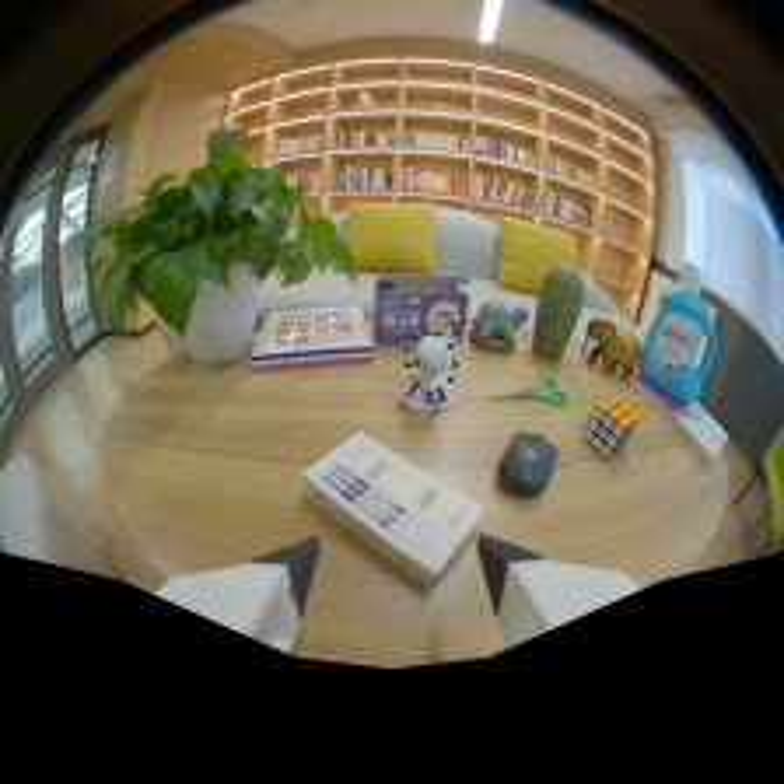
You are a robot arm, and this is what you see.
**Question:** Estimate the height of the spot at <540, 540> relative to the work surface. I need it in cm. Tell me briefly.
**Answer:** Its height is 0.0 cm.

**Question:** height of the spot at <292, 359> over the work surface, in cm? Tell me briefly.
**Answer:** It's 1.5 cm up.

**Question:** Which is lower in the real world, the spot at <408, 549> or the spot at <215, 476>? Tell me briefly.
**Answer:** It's the spot at <215, 476>.

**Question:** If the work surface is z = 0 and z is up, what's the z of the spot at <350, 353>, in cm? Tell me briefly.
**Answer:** It's 1.8 cm up.

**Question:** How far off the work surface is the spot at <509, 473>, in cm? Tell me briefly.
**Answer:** It's 2.3 cm up.

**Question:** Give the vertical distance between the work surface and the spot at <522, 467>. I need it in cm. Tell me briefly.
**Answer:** Its height is 3.0 cm.

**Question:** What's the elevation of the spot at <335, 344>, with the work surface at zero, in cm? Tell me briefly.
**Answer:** It's 2.9 cm up.

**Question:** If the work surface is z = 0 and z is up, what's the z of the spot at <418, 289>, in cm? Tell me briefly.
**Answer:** It's 9.6 cm up.

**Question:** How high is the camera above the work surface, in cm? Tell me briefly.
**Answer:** It's 23.2 cm up.

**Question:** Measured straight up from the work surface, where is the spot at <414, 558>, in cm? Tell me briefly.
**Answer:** It's 2.6 cm up.

